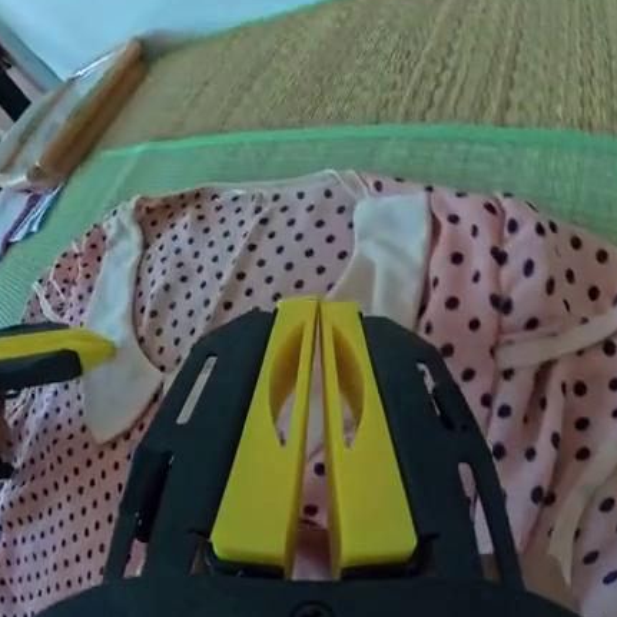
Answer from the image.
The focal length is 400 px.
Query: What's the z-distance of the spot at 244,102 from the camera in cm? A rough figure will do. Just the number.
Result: 59
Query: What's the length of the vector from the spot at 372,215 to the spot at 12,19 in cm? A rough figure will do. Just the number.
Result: 167
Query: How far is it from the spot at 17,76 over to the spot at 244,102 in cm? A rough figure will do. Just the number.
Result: 143
